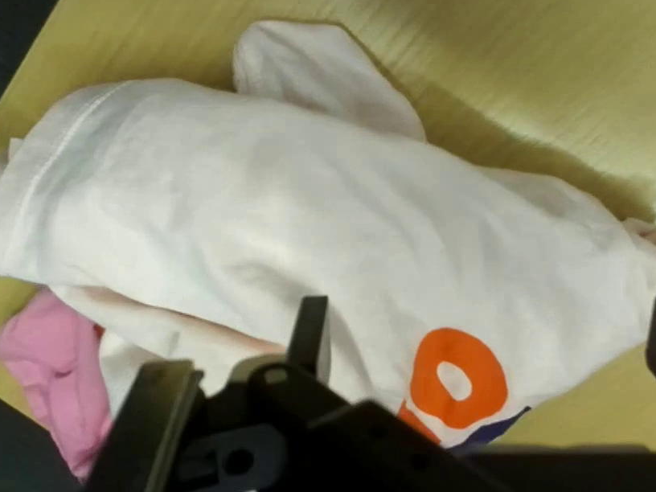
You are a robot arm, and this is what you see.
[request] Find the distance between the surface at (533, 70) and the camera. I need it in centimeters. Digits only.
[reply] 22.9
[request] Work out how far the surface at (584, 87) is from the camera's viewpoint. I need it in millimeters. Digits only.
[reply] 227
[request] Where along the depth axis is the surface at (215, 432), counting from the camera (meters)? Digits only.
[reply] 0.111
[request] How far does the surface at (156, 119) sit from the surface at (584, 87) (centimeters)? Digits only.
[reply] 16.5
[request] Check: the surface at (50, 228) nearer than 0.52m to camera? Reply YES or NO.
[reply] YES
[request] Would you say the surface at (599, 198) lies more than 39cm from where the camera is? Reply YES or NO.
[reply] NO
